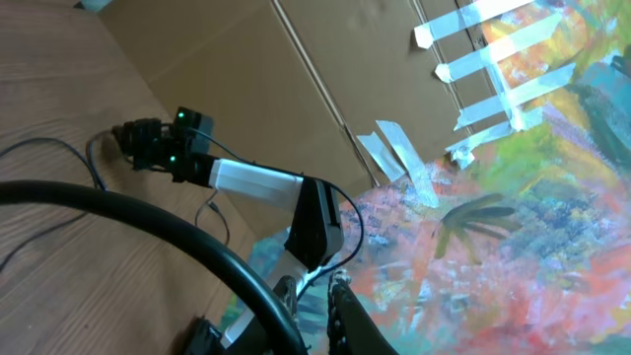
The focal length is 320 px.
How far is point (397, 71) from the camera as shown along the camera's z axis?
0.85 m

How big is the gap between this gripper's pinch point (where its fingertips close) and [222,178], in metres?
0.48

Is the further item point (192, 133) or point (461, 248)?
point (461, 248)

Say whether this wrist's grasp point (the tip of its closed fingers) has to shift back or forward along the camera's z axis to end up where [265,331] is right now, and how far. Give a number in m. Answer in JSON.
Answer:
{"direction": "back", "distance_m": 0.032}

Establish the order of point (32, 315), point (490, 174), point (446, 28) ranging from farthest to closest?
point (490, 174) → point (446, 28) → point (32, 315)

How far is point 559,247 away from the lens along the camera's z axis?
1.01m

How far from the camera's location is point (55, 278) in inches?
19.17

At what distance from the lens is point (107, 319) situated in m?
0.53

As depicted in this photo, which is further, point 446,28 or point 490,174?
point 490,174

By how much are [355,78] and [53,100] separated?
67.6 centimetres

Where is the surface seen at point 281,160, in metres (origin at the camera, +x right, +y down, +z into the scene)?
(-0.106, -0.053, 0.970)

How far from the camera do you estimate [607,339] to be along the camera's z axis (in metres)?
1.12

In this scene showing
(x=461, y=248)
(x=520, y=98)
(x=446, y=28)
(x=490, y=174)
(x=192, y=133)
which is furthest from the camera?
(x=461, y=248)

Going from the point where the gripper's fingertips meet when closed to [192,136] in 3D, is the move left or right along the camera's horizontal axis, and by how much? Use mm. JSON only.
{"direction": "left", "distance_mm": 229}

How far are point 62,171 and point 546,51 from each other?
111.6 centimetres

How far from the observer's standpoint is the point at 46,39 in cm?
67.3

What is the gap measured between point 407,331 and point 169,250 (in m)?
0.93

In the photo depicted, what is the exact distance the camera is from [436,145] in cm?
91.8

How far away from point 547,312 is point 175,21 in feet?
4.94

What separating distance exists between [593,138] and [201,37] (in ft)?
3.64

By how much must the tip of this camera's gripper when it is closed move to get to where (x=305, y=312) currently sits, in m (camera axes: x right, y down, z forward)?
(-0.042, 0.473, 1.113)

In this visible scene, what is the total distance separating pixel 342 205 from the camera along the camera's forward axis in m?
1.03

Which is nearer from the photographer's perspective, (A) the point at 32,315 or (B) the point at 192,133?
(A) the point at 32,315

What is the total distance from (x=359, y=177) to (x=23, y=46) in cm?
82.3

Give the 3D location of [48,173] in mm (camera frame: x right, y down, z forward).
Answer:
(-465, -8, 551)

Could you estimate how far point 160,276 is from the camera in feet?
2.17

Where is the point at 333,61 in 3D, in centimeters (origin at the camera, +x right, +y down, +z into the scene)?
(4.6, -30.9, 85.2)
